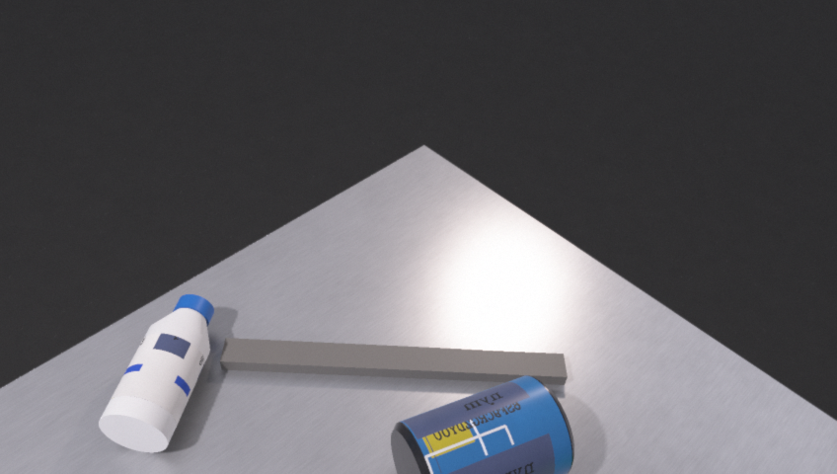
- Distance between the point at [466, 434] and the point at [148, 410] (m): 0.220 metres
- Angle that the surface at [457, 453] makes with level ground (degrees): 18 deg
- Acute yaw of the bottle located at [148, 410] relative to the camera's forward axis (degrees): 5 deg
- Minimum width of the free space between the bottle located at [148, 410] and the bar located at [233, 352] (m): 0.010 metres
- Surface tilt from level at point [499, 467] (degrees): 47 deg
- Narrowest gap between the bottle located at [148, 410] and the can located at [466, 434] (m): 0.155 metres
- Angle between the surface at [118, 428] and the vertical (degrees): 0 deg
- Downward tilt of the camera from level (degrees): 45 deg
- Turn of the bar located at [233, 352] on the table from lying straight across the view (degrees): 0 deg
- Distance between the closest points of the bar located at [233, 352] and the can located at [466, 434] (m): 0.031 metres
